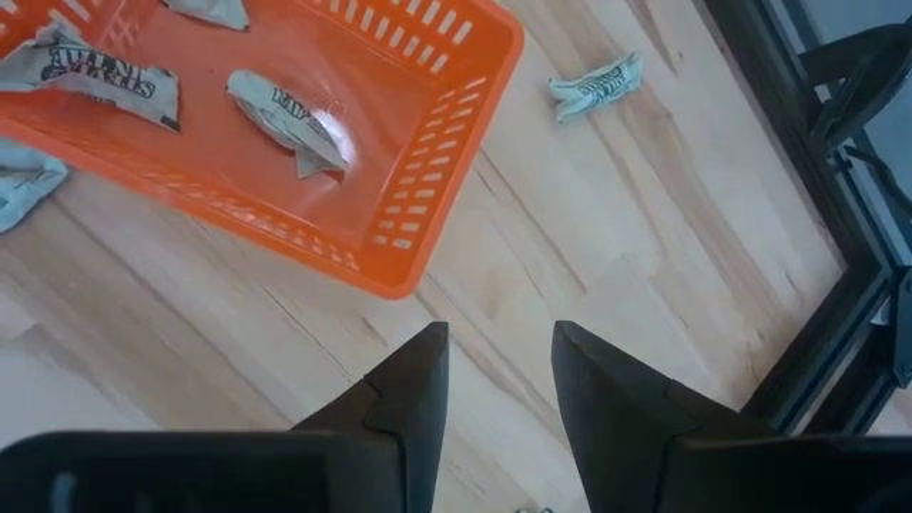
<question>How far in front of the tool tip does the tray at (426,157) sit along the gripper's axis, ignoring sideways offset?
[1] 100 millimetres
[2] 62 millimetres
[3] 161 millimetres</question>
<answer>1</answer>
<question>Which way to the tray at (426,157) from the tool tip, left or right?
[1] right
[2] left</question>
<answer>2</answer>
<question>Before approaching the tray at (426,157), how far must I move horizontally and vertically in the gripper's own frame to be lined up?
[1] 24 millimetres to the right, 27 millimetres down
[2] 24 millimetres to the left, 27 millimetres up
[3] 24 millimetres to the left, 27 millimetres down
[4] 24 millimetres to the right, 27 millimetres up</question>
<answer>2</answer>
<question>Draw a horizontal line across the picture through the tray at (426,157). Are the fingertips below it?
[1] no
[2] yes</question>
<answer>2</answer>
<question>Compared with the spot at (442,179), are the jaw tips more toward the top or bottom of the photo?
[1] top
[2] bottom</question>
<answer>2</answer>
